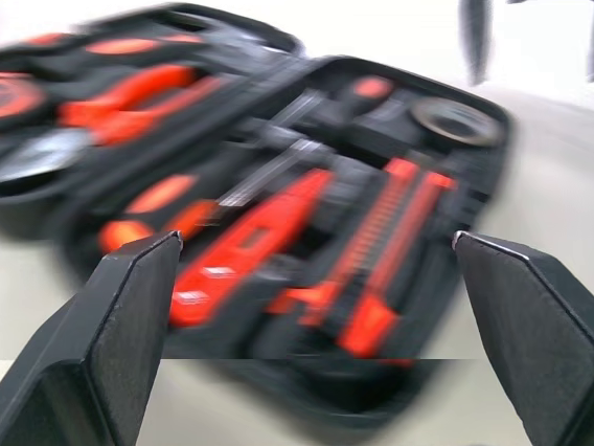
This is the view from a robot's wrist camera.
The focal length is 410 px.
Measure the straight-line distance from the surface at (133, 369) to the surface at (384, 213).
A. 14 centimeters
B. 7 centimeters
A
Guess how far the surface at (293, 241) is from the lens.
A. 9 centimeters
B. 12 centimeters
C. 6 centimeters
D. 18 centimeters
D
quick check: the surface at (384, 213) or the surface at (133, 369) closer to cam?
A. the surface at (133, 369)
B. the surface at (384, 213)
A
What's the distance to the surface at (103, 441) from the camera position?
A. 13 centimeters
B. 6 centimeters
B
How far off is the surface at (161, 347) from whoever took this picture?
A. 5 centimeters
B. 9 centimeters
B
